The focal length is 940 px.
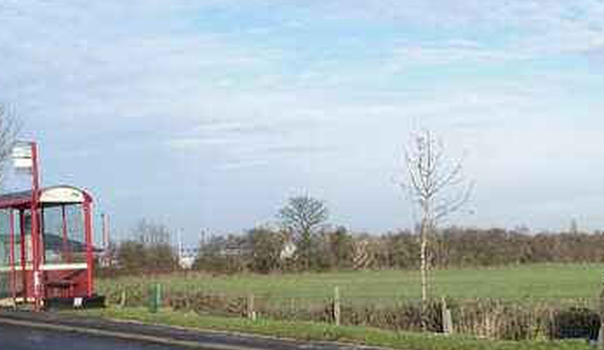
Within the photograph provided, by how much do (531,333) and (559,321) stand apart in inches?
62.4

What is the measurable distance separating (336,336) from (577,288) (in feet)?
103

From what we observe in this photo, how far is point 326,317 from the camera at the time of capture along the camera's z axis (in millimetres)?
25766

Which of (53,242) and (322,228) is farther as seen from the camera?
(322,228)

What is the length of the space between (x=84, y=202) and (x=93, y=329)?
6.65 m

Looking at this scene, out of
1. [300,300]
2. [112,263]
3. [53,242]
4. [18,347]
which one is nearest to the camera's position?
[18,347]

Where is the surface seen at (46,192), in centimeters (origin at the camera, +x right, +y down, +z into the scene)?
(-677, 41, 2683)

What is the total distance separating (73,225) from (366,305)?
8.72 meters

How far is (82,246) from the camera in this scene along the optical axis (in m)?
28.3

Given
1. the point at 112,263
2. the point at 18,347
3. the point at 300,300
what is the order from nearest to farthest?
the point at 18,347 < the point at 300,300 < the point at 112,263

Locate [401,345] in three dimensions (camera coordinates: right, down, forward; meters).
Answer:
(1.72, 2.91, 16.29)

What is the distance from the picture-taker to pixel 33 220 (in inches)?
1087

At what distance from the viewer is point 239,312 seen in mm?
27286

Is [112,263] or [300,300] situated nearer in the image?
[300,300]

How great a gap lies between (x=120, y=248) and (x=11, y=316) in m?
48.0

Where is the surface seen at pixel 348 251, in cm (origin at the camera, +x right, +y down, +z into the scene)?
(381, 597, 7474)

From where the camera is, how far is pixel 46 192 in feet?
88.0

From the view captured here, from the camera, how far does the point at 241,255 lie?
73.5 metres

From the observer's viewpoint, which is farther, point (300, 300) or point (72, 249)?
point (300, 300)

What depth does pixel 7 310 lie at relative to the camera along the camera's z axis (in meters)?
27.4

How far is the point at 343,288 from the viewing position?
53984 millimetres

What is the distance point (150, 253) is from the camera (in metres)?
72.9

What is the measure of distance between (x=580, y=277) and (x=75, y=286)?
37.6 m
